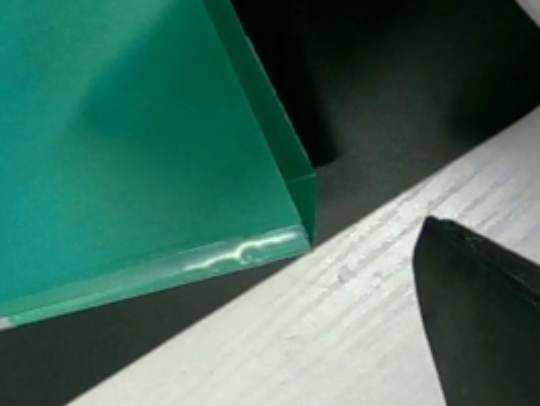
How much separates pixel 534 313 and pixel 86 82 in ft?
0.378

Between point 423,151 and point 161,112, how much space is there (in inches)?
2.28

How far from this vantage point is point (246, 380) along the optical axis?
217mm

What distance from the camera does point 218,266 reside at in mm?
194

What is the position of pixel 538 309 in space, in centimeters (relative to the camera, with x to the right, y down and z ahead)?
(3.3, 1.3, 10.4)

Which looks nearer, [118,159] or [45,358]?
[118,159]

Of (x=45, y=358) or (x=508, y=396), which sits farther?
(x=45, y=358)

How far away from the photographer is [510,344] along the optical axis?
0.113 metres

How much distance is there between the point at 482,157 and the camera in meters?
0.176

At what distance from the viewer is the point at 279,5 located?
171 mm

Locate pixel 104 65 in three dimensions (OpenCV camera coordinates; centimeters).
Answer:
(-3.8, -3.1, 17.9)

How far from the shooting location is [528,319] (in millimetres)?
107

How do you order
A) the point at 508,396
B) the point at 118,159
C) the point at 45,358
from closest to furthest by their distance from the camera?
the point at 508,396 → the point at 118,159 → the point at 45,358

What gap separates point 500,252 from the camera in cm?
12.7

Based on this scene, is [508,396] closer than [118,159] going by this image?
Yes

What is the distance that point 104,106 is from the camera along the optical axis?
183 mm

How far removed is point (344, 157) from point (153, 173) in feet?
0.146

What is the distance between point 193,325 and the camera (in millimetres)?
214

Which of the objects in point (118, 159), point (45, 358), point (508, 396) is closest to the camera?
point (508, 396)

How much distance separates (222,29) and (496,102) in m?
0.058

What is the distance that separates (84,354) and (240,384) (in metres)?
0.045

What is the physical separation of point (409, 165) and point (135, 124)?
0.204ft

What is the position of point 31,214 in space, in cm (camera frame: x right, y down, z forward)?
(-6.1, 0.3, 20.1)
